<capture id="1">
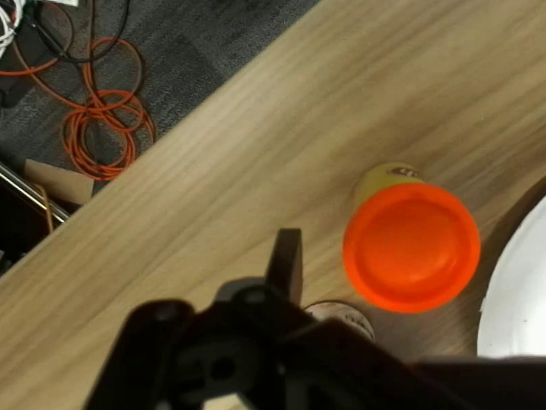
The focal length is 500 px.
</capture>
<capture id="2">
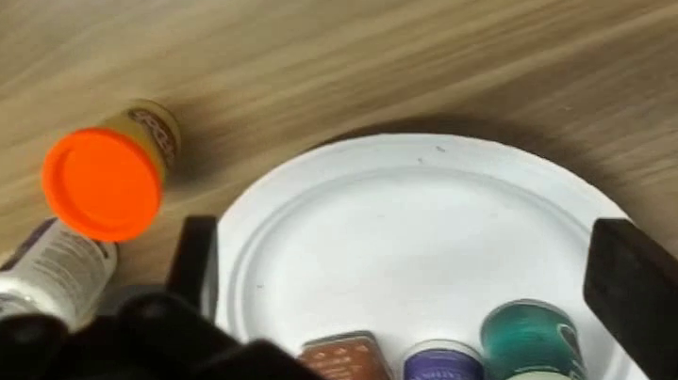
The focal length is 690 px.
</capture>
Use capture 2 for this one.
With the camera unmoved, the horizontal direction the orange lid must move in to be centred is right.
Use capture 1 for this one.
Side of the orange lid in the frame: right.
